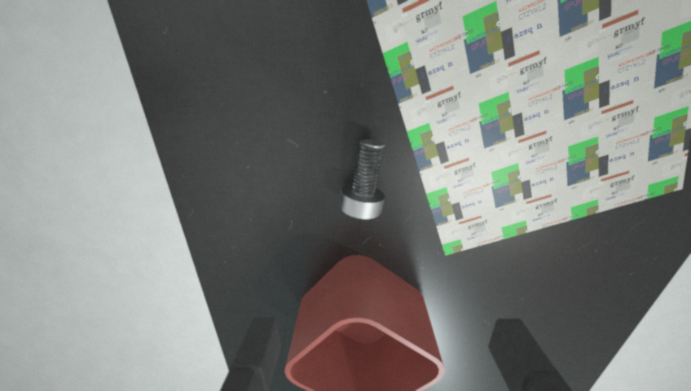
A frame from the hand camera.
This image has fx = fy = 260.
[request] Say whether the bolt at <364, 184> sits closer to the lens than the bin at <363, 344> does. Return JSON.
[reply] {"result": true}
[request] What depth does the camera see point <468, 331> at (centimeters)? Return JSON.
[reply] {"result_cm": 32.1}
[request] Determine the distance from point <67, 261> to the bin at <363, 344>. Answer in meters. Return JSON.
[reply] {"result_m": 1.508}
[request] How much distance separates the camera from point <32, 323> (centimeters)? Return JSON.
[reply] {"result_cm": 135.2}
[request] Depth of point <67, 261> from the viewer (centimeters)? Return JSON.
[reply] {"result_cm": 114.8}
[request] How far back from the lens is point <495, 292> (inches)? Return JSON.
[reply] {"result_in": 11.4}
